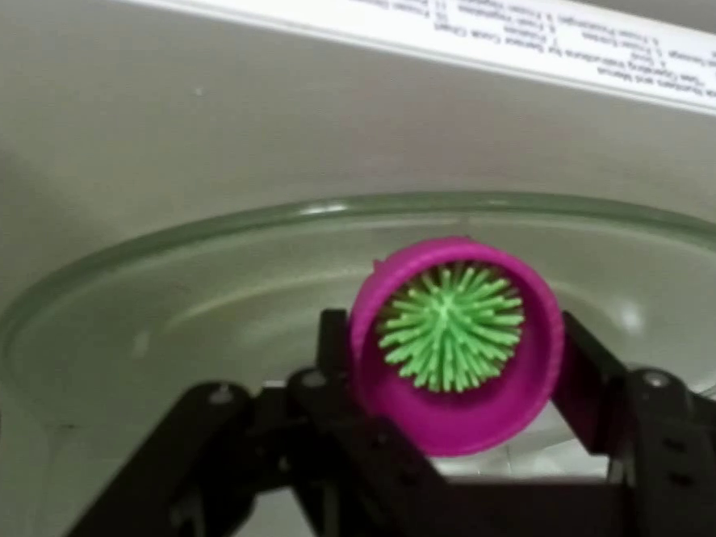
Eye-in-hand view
Range to the point at column 209, row 237? I need it in inches.
=> About 7 inches.
As seen in the photo, which lies farther from the camera: the point at column 265, row 228 or the point at column 326, row 36?
=> The point at column 265, row 228.
If I drew a straight line from the point at column 619, row 525 to the point at column 214, row 283, how long would it be? I need it in inches.
=> About 6 inches.
